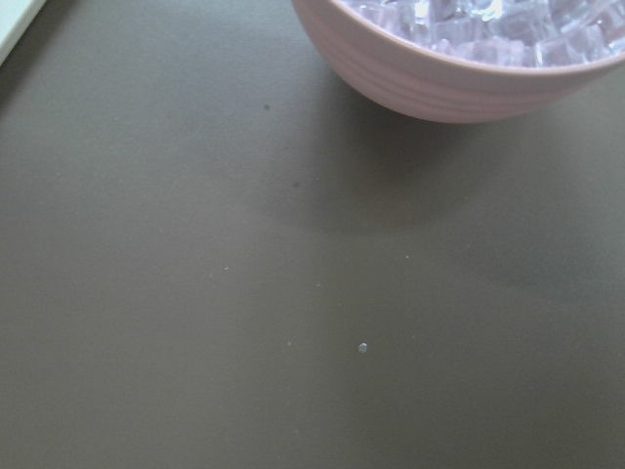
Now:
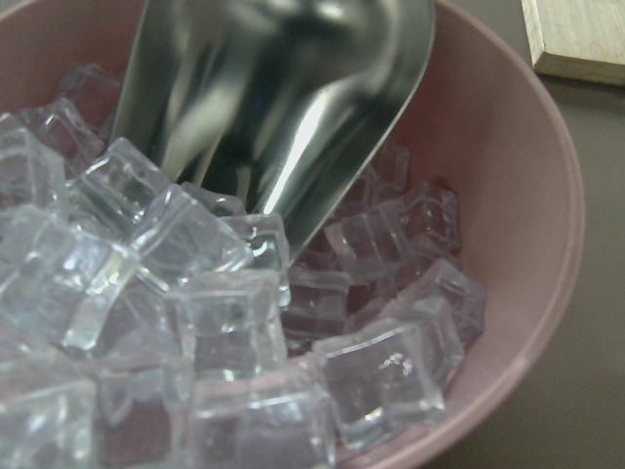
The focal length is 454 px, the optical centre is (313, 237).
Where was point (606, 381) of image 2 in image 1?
out of view
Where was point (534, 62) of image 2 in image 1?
out of view
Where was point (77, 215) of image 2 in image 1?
out of view
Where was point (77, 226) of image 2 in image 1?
out of view
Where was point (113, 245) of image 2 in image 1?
out of view
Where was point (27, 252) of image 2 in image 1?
out of view
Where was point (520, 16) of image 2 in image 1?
out of view
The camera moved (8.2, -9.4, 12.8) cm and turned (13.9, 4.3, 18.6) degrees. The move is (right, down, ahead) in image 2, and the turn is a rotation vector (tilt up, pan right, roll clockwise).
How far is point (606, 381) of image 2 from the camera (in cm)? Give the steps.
Same point in image 1: out of view, so can't triangulate
Estimated depth ≈ 20.1 cm
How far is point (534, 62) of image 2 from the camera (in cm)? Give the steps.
Same point in image 1: out of view, so can't triangulate
Estimated depth ≈ 29.5 cm
